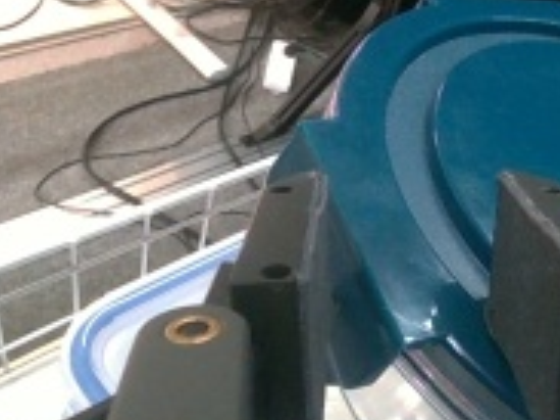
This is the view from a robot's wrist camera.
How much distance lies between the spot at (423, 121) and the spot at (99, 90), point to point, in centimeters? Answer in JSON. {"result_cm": 161.2}
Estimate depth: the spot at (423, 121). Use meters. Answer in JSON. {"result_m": 0.160}
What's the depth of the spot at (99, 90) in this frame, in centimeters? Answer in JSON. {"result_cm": 168.2}
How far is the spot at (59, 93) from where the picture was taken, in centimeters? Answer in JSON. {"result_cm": 165.0}
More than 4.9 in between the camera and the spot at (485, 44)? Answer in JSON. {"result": true}
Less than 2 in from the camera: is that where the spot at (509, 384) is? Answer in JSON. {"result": false}
